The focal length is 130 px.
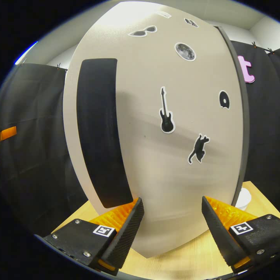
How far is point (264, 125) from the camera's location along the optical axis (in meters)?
0.328

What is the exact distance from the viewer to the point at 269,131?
31.3 cm

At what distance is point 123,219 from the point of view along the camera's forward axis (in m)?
0.097

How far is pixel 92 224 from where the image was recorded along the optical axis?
7.1cm

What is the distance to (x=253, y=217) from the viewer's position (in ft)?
0.161

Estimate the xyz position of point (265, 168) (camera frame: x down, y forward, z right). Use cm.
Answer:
(15.1, 33.0, 55.3)

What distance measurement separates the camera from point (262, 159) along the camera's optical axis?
34.0cm

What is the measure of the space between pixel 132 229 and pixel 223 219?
8.8 centimetres

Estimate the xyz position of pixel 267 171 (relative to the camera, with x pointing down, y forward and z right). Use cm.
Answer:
(16.7, 32.1, 56.4)

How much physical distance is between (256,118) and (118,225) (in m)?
0.608

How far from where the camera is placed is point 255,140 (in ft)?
1.185

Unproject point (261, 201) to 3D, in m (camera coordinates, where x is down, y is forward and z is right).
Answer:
(0.194, 0.168, 0.307)

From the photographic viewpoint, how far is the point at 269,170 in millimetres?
315

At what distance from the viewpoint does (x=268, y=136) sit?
1.047 feet
